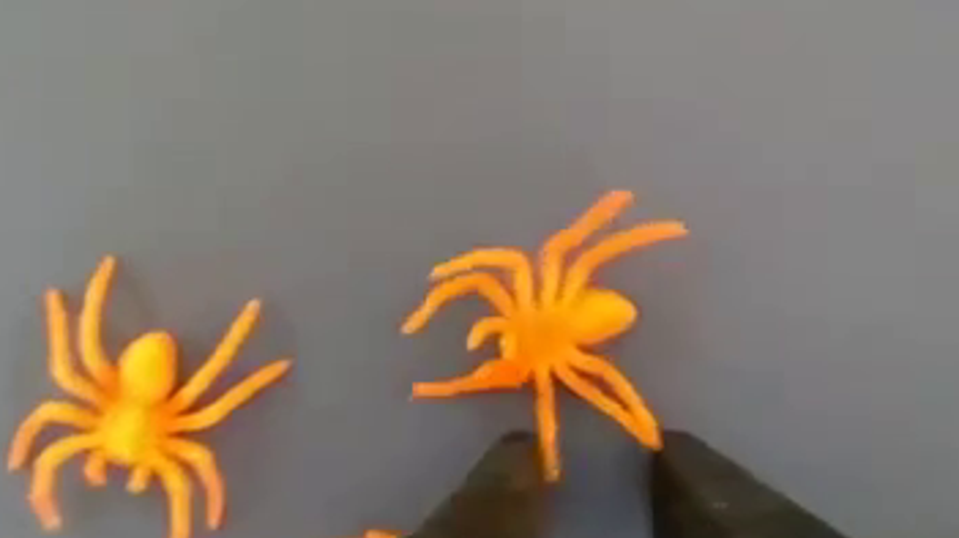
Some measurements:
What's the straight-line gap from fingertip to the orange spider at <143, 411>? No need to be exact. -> 6 cm
